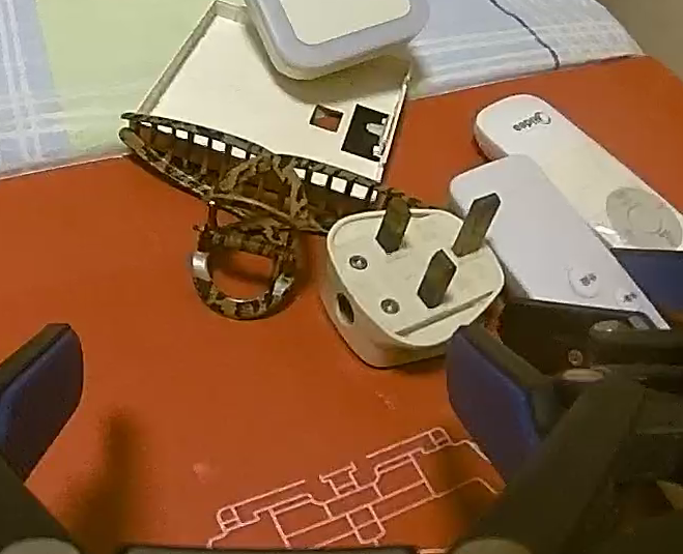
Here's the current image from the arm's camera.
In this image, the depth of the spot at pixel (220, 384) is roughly 21 centimetres.
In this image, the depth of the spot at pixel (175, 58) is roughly 28 centimetres.
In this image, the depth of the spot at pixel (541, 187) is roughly 26 centimetres.
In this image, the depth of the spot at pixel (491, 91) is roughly 32 centimetres.
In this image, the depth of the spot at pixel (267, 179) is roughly 24 centimetres.
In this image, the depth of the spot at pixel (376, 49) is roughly 28 centimetres.
